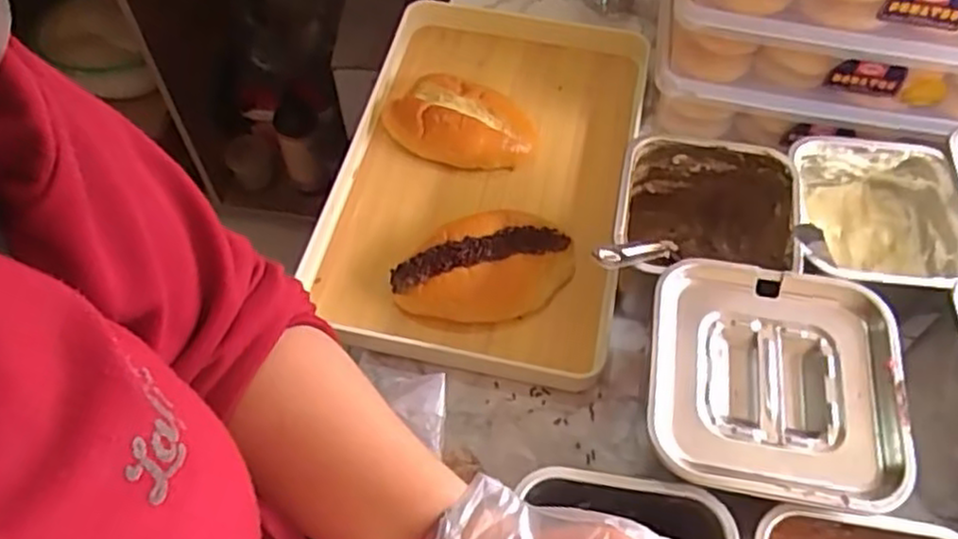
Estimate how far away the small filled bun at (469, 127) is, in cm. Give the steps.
Opposite edges: (390, 101), (534, 151)
True size ≈ 13.1 cm
Size in the image = √((534 - 390)² + (151 - 101)²) = 152 px
Focal length ≈ 730 px
Depth = focal length · true size / size in the image = 730 · 13.1 / 152 = 62.9 cm
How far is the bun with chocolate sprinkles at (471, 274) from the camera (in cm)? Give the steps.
Opposite edges: (390, 272), (574, 262)
True size ≈ 13.8 cm
Size in the image = √((574 - 390)² + (272 - 262)²) = 184 px
Depth = focal length · true size / size in the image = 730 · 13.8 / 184 = 54.8 cm
